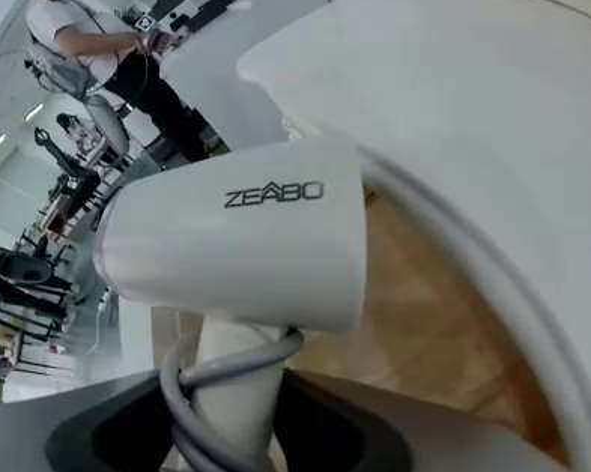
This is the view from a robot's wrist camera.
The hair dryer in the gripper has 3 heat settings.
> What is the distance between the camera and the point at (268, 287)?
about 7.1 centimeters
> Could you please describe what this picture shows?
A gripper holds a white ZEABO hair dryer with its grey cord wrapped around the handle, near a white surface in a room with people and chairs in the background.
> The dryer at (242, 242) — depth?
about 7.1 centimeters
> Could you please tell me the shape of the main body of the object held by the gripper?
Roughly cylindrical, slightly tapered
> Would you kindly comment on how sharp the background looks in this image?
The background looks rather soft and lacks fine detail.
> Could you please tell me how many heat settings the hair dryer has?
3 heat settings
